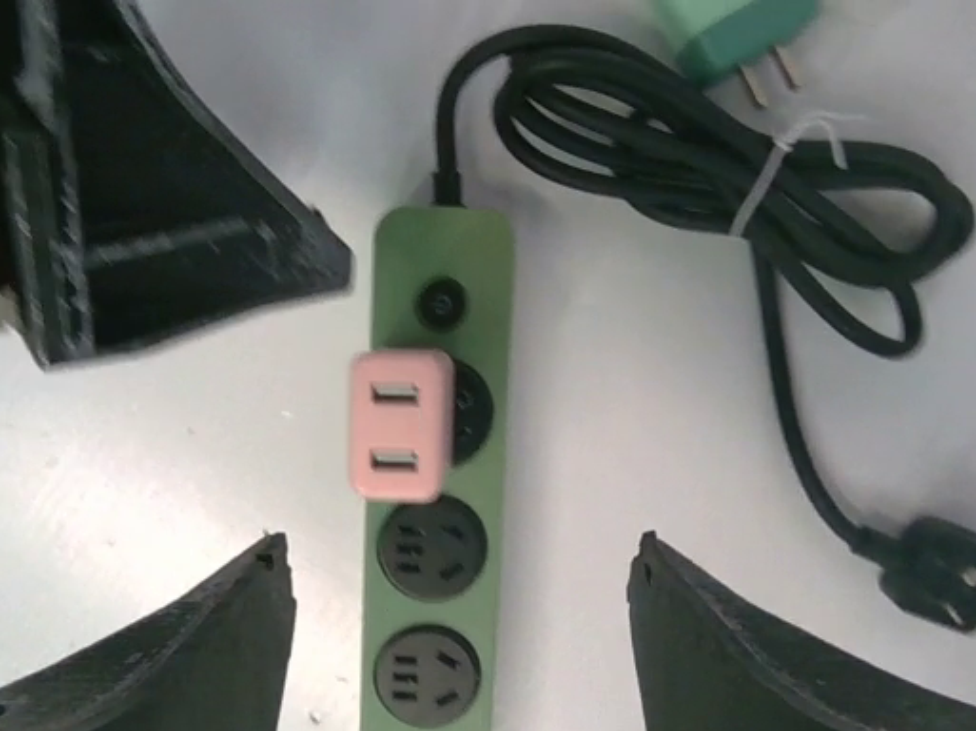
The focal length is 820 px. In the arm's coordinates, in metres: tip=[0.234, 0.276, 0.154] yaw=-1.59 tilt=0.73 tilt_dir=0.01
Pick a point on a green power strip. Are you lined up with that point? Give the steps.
Green power strip: pixel (444, 248)
Spot straight below the gripper: (470, 451)
Error right in the image ≈ -0.009 m
Error up in the image ≈ 0.065 m
Image right, in the arm's axes = (cos(yaw), sin(yaw)) = (cos(-1.59), sin(-1.59)) = (-0.019, -1.000)
Image up, in the arm's axes = (-sin(yaw), cos(yaw)) = (1.000, -0.019)
Move = error right × image right + error up × image up = -0.009 × (-0.019, -1.000) + 0.065 × (1.000, -0.019) = (0.065, 0.008) m
Target = tip + move = (0.234, 0.276) + (0.065, 0.008) = (0.299, 0.284) m
Distance to move = √(0.065² + 0.008²) = 0.065 m
Lined up (within 0.02 m)? 0.065 ≥ 0.02, so no
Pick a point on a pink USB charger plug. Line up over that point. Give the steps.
Pink USB charger plug: pixel (400, 375)
Spot straight below the gripper: (470, 451)
Error right in the image ≈ -0.019 m
Error up in the image ≈ 0.028 m
Image right, in the arm's axes = (cos(yaw), sin(yaw)) = (cos(-1.59), sin(-1.59)) = (-0.019, -1.000)
Image up, in the arm's axes = (-sin(yaw), cos(yaw)) = (1.000, -0.019)
Move = error right × image right + error up × image up = -0.019 × (-0.019, -1.000) + 0.028 × (1.000, -0.019) = (0.028, 0.018) m
Target = tip + move = (0.234, 0.276) + (0.028, 0.018) = (0.262, 0.294) m
Distance to move = √(0.028² + 0.018²) = 0.033 m
Lined up to begin with (within 0.02 m)? 0.033 ≥ 0.02, so no
